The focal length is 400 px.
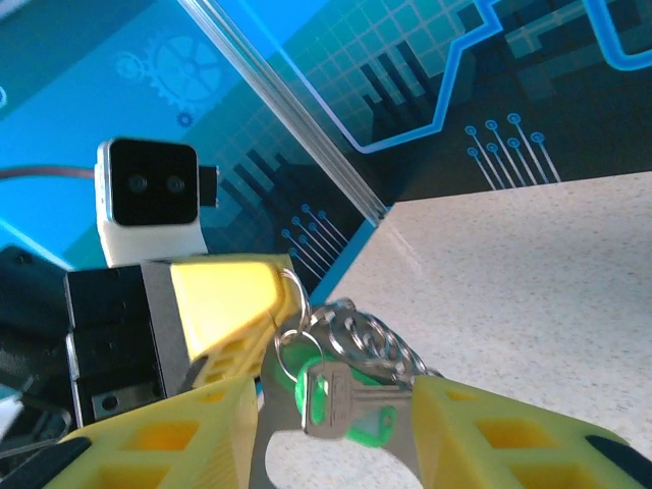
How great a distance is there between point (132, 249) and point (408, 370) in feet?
0.451

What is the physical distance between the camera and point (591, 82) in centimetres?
46.7

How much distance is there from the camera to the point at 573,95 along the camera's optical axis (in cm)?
49.1

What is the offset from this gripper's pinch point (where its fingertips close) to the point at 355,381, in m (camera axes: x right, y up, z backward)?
(0.008, -0.009, -0.037)

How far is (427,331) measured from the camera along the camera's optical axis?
568 mm

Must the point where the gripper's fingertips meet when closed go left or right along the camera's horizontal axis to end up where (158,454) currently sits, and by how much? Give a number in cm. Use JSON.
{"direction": "left", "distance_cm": 2.7}

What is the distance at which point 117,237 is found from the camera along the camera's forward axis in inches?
7.33

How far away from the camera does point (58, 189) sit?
63.7 centimetres

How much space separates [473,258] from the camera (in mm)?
610

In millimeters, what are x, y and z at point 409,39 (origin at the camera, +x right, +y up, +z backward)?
(118, 302, -571)

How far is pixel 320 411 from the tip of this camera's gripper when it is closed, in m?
0.038

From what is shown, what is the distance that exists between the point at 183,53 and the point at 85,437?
2.674 feet

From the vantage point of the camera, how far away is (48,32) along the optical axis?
62.8 centimetres

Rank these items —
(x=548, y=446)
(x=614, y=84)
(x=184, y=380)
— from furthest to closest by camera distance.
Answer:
1. (x=614, y=84)
2. (x=184, y=380)
3. (x=548, y=446)

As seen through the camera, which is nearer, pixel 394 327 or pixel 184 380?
pixel 184 380

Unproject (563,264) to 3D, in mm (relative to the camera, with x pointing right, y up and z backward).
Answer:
(295, -20, -493)

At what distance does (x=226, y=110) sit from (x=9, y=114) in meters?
0.346

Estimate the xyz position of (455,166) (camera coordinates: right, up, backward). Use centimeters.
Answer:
(22.8, 14.6, -70.6)

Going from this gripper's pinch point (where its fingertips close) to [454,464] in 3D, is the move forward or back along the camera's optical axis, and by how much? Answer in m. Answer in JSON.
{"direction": "back", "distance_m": 0.029}

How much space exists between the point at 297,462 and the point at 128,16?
77.9 centimetres

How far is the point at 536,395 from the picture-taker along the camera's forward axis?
40.6cm

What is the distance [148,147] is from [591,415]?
0.421 m

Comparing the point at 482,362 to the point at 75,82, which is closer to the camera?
the point at 482,362

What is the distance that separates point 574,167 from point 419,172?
27.8 centimetres

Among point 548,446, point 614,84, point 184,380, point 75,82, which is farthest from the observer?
point 75,82

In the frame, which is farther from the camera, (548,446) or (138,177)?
(138,177)

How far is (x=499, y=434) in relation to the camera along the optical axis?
7.1 cm
